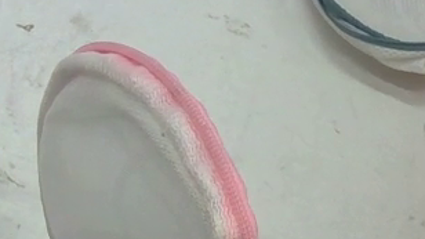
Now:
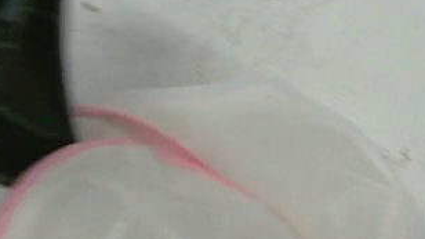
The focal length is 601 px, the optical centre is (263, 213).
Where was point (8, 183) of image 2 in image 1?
moved
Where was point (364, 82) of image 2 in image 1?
hidden
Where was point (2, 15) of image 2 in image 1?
moved
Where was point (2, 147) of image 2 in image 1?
moved
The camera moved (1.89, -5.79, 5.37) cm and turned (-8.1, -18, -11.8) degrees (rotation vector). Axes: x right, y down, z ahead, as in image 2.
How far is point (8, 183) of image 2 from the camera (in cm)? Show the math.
In image 1: it moved, so can't triangulate
Depth by eye ≈ 22.6 cm
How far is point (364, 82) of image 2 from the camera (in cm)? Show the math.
In image 1: hidden, so can't triangulate
Depth by eye ≈ 35.4 cm
